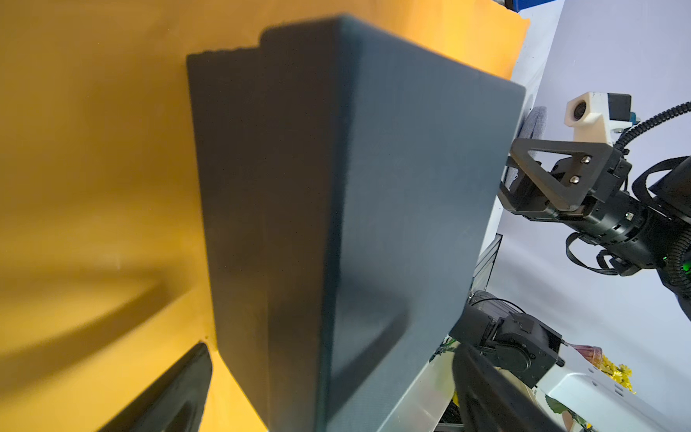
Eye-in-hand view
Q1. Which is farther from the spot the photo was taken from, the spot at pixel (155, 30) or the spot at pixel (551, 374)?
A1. The spot at pixel (551, 374).

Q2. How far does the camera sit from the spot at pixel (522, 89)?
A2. 12.3 cm.

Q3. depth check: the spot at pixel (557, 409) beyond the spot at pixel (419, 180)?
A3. Yes.

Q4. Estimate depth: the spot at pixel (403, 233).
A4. 7.6 cm.

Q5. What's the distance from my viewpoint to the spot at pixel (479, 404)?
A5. 8.3 cm.

